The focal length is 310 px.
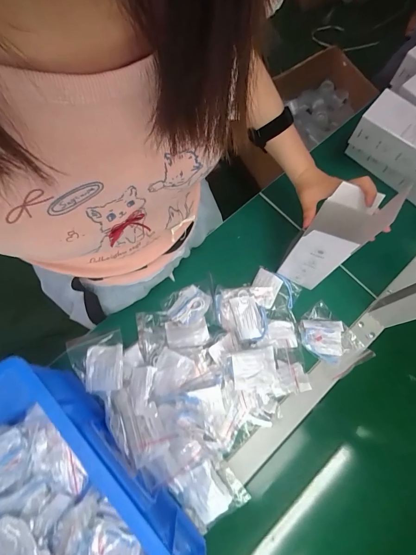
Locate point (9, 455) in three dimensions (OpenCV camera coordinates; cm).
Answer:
(-27.7, 24.8, 43.7)

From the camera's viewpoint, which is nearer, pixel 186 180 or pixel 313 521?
pixel 186 180

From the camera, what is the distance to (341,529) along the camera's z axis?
2.569 feet

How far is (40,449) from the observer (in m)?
0.446

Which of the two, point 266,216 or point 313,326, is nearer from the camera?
point 313,326

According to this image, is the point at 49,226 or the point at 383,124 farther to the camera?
the point at 383,124

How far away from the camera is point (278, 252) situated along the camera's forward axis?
588 millimetres

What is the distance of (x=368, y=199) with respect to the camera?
413mm

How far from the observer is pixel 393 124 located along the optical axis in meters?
0.511

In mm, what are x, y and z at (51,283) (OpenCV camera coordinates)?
(-224, 9, 447)

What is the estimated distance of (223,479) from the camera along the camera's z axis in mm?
450

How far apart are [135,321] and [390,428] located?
2.330 feet

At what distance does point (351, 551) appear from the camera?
74.4 cm

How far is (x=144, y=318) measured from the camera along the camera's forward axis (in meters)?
0.529

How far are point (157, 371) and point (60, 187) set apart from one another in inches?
14.02

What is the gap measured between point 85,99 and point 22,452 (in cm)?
48.4

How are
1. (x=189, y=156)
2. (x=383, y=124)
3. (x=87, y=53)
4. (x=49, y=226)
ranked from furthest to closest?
(x=383, y=124), (x=189, y=156), (x=49, y=226), (x=87, y=53)

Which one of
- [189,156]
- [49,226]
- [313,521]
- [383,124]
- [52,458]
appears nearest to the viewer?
[49,226]

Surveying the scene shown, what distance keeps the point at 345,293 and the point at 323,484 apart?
0.569m

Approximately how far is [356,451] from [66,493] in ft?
2.419

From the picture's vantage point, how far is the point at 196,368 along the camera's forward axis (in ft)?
1.593

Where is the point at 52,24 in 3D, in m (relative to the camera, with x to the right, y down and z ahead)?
(-0.068, -0.111, 0.137)

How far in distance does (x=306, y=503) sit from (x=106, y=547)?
664mm
